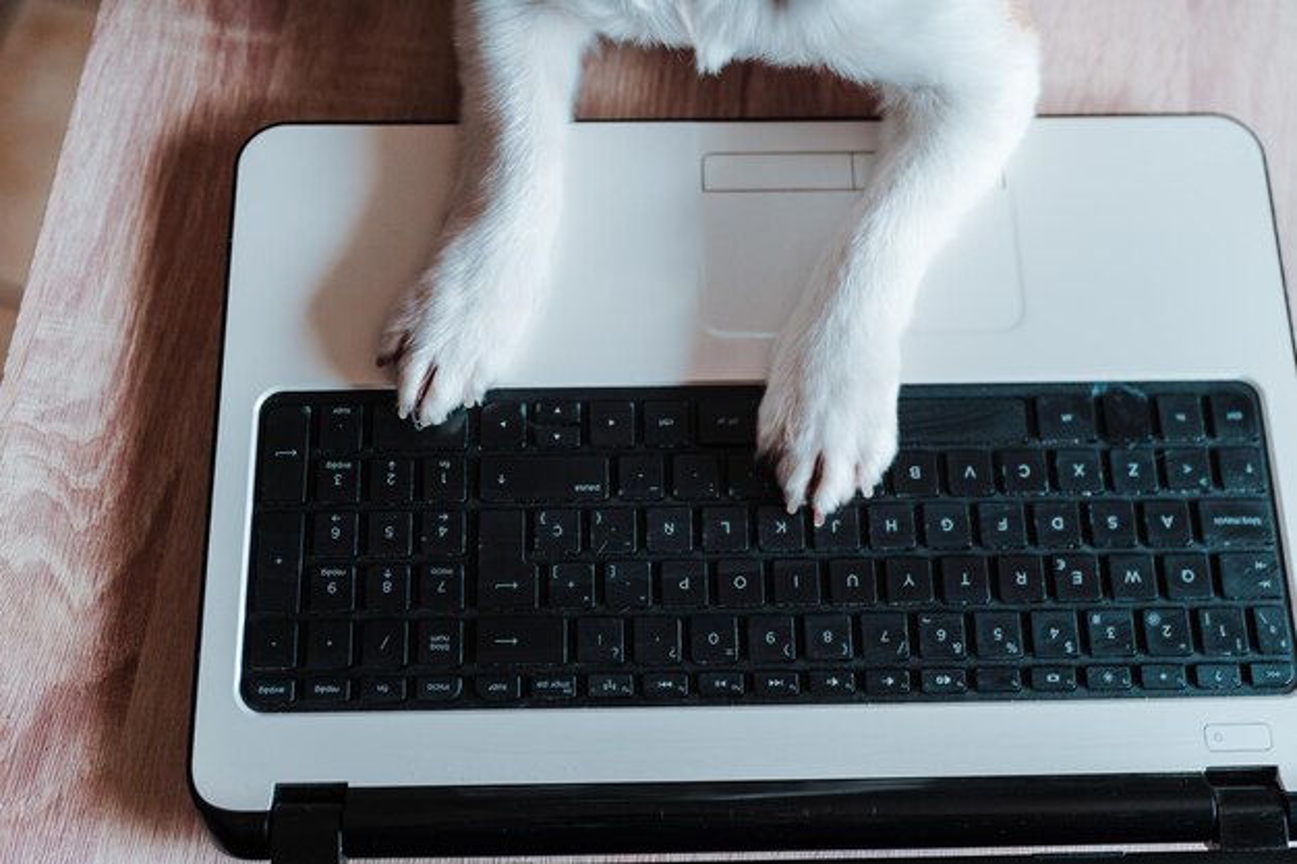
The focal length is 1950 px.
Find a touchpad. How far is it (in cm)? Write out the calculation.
Position in the image: (806, 220)
Opposite edges: (703, 224), (1018, 274)
Span in the image = √((1018 − 703)² + (274 − 224)²) = 319 px
Physical span ≈ 11.2 cm
Depth = focal length × physical span / span in the image = 1950 × 11.2 / 319 = 68.5 cm
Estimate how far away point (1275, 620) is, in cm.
64.4
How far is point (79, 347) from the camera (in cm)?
68.9
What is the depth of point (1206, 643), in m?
0.64
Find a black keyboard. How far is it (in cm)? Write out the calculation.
Position in the image: (740, 574)
Opposite edges: (251, 558), (1279, 550)
Span in the image = √((1279 − 251)² + (558 − 550)²) = 1028 px
Physical span ≈ 34.1 cm
Depth = focal length × physical span / span in the image = 1950 × 34.1 / 1028 = 64.7 cm
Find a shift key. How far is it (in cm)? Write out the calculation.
Position in the image: (543, 477)
Opposite edges: (481, 479), (606, 477)
Span in the image = √((606 − 481)² + (479 − 477)²) = 125 px
Physical span ≈ 4.2 cm
Depth = focal length × physical span / span in the image = 1950 × 4.2 / 125 = 65.5 cm
